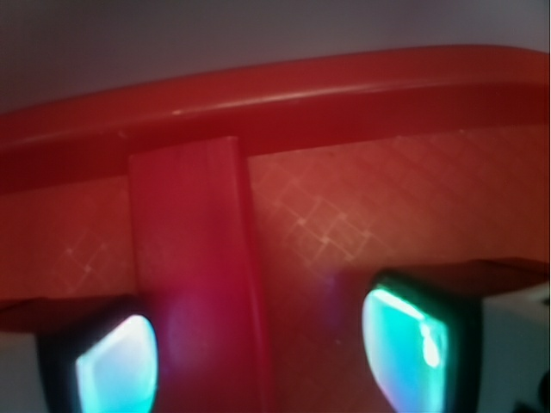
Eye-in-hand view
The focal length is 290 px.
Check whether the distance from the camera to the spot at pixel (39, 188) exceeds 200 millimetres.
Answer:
no
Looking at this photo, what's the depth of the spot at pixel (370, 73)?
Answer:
7.4 centimetres
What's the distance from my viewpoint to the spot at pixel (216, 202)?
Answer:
7.5 centimetres
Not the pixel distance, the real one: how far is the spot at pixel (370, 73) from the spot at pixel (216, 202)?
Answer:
5.3 centimetres
